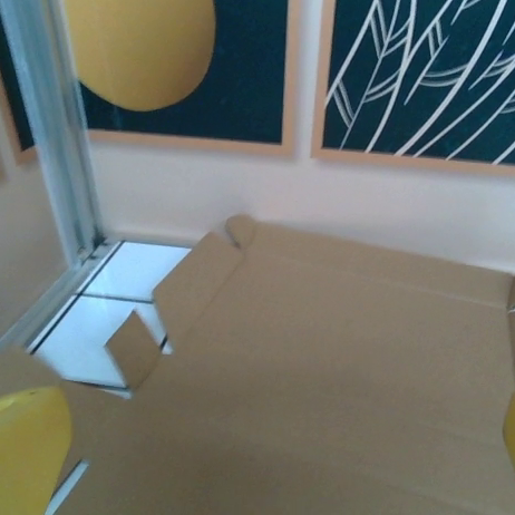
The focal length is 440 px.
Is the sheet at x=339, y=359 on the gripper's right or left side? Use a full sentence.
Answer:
In the photo, the sheet at x=339, y=359 is found to the right of the gripper.
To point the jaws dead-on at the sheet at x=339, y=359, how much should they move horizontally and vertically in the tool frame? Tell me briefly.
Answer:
Move 4.5 centimetres to the right and 16.8 centimetres down.
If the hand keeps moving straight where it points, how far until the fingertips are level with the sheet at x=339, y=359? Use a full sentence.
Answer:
The approach-axis offset between the TCP and the sheet at x=339, y=359 is 21.4 centimetres.
